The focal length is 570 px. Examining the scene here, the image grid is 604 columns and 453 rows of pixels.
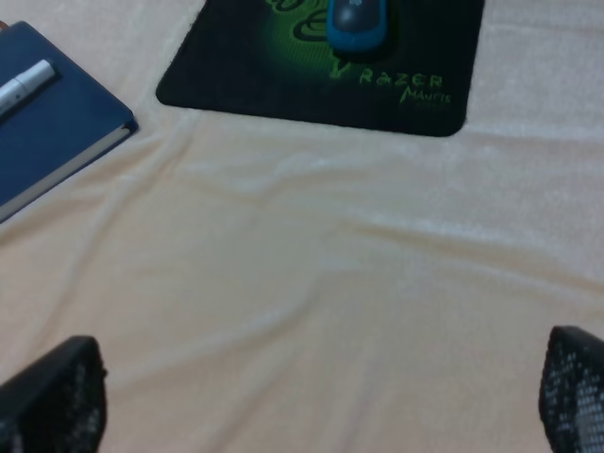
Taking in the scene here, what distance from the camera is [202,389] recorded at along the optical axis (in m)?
0.37

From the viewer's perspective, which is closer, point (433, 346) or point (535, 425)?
point (535, 425)

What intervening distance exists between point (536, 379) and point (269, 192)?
23.1cm

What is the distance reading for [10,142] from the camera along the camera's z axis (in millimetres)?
495

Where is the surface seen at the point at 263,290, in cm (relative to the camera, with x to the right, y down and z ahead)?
(-2.8, 4.4, 40.7)

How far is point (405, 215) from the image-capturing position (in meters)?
0.43

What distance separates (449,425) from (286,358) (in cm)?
10.8

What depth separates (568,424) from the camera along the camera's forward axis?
0.11 meters

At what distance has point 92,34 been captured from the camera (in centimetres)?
59.0

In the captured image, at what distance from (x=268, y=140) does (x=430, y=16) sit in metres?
0.21

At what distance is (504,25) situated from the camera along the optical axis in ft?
1.75

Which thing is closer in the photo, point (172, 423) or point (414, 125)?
point (172, 423)

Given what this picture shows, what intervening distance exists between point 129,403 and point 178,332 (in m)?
0.05

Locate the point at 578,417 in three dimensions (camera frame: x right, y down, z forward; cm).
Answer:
(5.1, 3.5, 10.8)

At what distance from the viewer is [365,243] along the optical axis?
0.42 m

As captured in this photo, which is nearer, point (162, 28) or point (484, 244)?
point (484, 244)

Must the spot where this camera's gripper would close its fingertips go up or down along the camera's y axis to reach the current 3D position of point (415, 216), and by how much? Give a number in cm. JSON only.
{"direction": "up", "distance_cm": 3.8}

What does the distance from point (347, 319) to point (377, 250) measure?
58 mm

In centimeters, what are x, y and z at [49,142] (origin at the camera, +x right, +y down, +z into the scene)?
(-21.5, -7.2, 49.1)

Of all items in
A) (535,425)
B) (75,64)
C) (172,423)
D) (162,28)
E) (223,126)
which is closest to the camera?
(535,425)

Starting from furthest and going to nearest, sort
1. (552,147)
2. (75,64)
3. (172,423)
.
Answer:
(75,64) → (552,147) → (172,423)

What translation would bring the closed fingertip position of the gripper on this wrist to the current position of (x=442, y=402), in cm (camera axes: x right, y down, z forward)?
(8.1, 7.6, 23.0)

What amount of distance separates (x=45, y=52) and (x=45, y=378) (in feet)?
1.75

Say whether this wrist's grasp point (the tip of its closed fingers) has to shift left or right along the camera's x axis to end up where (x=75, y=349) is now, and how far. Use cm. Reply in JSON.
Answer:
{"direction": "left", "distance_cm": 4.8}

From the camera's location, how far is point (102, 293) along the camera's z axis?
42.0 cm

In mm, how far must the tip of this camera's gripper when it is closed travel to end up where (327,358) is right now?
260

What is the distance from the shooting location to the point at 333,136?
479 mm
